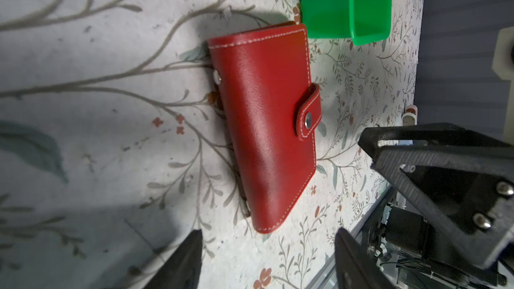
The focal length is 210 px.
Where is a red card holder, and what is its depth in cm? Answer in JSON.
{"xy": [268, 91], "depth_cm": 10.4}
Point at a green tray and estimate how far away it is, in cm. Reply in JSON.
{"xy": [336, 16], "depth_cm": 13.2}
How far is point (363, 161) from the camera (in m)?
0.300
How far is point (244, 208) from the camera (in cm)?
13.2
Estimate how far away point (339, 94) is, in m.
0.219
